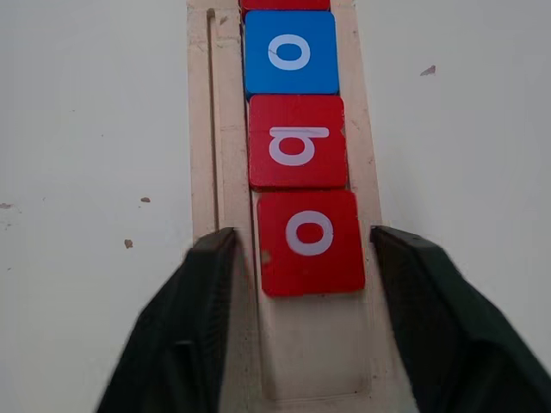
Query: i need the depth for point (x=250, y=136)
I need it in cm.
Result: 11.1
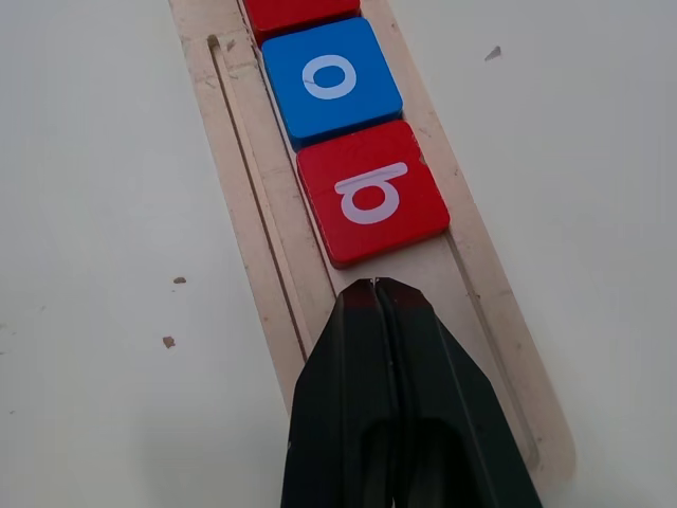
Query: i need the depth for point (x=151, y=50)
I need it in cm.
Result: 12.6
